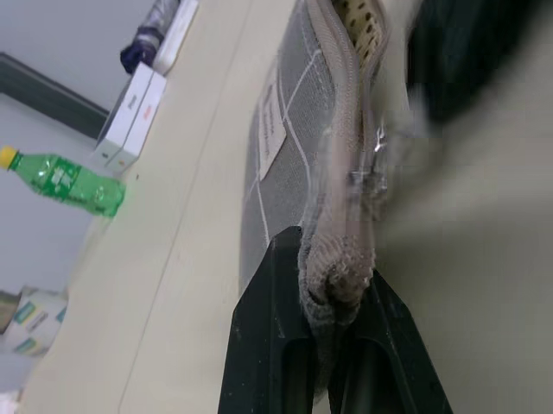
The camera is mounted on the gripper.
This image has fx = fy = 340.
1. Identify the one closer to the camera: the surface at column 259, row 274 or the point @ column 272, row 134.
The surface at column 259, row 274 is closer.
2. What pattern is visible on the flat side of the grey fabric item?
The grey fabric is crossed by thin, light-coloured lines.
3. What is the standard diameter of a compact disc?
Approximately 12 centimetres.
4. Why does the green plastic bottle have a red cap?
The cap of the green bottle is not red; it is yellow.
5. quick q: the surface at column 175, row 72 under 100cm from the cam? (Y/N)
Y
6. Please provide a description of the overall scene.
A black gripper is positioned at the edge of a grey fabric item with beige trim, which rests on a pale tabletop. A green bottle, white boxes and a dark cylindrical object are visible towards the left, while a blurred black object appears at the upper right.
